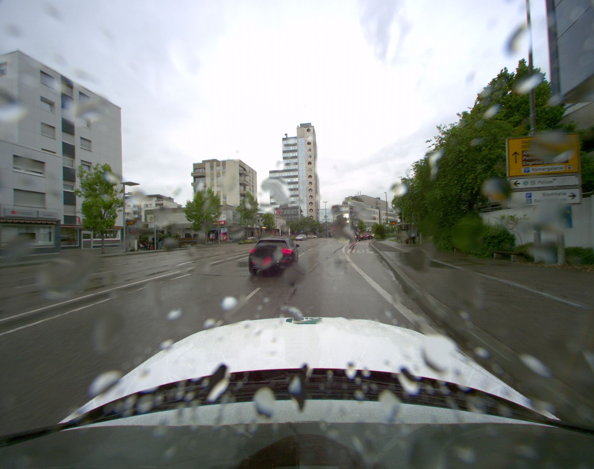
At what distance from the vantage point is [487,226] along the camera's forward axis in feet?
42.7

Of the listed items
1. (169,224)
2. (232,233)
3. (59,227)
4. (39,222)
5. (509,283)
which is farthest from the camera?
(232,233)

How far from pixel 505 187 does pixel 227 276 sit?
38.3ft

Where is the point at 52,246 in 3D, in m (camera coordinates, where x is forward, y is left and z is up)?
(20.30, 22.69, -1.19)

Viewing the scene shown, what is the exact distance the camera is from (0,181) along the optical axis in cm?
1723

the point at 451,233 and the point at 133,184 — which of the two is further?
the point at 133,184

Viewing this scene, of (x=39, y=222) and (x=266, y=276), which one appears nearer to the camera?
(x=266, y=276)

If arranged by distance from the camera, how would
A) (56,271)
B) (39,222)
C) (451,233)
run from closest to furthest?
(56,271), (451,233), (39,222)

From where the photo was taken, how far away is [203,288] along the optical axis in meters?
6.14

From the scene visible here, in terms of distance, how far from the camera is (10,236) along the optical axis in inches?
712

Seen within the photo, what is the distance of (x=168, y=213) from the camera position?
50282 mm

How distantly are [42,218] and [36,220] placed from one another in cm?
42

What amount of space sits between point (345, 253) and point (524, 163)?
1119cm

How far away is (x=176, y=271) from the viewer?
8.93 m

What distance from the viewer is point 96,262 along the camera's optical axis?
1221cm

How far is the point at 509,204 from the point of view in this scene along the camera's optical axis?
913 cm

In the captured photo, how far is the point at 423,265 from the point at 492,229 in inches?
264

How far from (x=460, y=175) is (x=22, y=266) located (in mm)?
25766

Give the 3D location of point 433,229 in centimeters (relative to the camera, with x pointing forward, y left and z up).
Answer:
(1874, -1117, 31)

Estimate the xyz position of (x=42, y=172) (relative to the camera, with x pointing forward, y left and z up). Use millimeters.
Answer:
(20997, 24444, 5634)

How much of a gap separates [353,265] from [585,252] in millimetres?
8682

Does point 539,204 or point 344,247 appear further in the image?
point 344,247

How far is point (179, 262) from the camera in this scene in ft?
39.4
